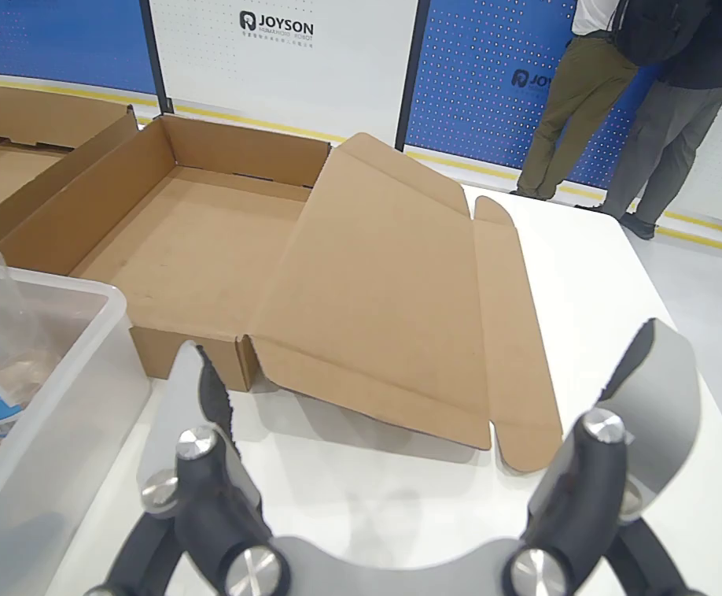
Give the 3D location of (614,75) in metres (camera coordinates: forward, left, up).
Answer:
(1.575, -1.119, 0.990)

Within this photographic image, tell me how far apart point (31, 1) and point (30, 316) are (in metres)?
3.12

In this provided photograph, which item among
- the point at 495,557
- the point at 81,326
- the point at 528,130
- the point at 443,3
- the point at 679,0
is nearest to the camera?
the point at 495,557

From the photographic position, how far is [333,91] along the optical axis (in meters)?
2.30

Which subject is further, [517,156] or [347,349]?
[517,156]

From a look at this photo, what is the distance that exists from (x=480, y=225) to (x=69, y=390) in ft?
1.51

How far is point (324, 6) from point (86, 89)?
1.66 metres

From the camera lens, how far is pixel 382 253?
37.9cm

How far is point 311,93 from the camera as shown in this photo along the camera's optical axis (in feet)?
7.66

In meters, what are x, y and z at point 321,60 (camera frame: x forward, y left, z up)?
(2.206, 0.220, 1.336)

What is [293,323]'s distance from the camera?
0.28m

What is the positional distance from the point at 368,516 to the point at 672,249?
8.634ft

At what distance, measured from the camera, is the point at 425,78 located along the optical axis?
7.055 feet

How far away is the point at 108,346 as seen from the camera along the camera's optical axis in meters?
0.23

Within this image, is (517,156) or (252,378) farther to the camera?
(517,156)

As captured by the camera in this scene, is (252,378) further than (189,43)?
No

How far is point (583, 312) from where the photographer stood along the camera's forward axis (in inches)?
16.14

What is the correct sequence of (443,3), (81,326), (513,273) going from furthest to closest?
1. (443,3)
2. (513,273)
3. (81,326)

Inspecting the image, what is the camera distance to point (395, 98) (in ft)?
7.41

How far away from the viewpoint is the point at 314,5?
2.04 m

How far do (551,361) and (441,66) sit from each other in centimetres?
220.9

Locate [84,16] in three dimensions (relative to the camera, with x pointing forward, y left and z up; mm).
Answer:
(2256, 1589, 1616)

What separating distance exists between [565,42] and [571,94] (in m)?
0.42
